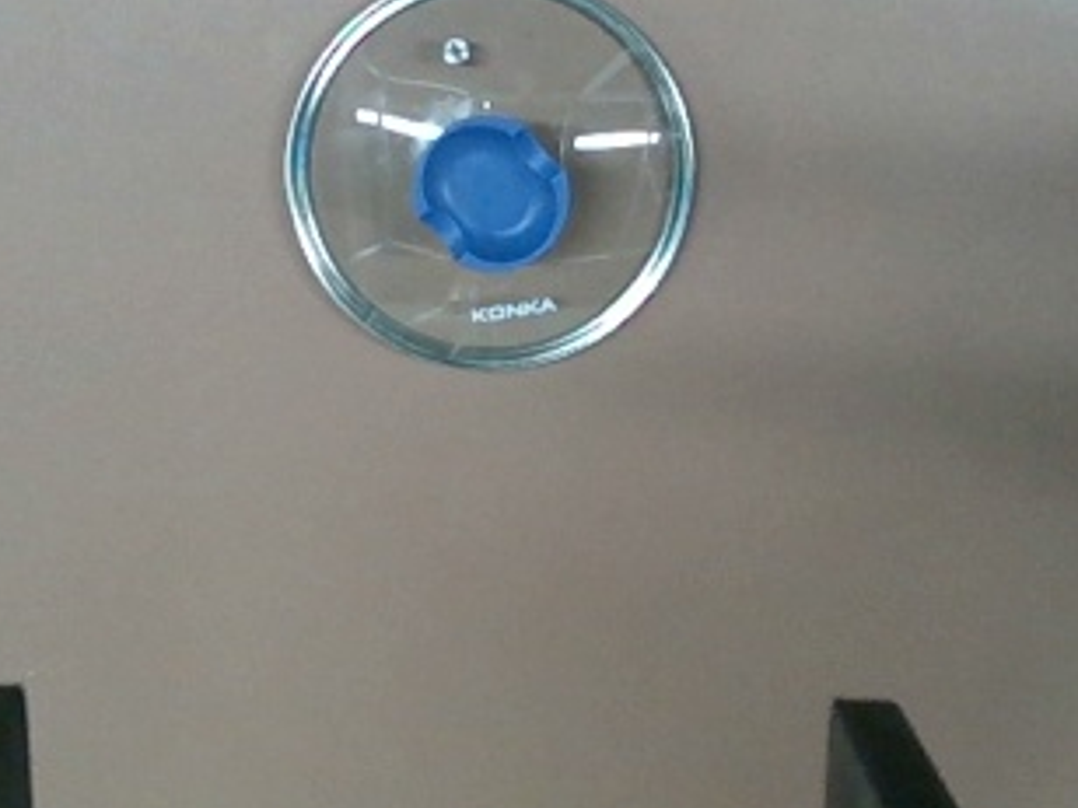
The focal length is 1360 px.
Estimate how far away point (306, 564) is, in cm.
61.6
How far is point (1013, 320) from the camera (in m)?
0.600
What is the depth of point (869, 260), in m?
0.593
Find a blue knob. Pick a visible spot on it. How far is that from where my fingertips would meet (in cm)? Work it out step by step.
Where the fingertips would meet: at (429, 776), depth ~ 16.4 cm
Blue knob: at (491, 194), depth ~ 51.6 cm
Forward = object depth - fingertip depth = 51.6 - 16.4 = 35.2 cm
Right of the fingertips ~ 0.1 cm
Down from the fingertips ~ -8.9 cm
Straight-line distance = sqrt(forward**2 + right**2 + down**2) = sqrt(35.2**2 + 0.1**2 + (-8.9)**2) = 36.3 cm
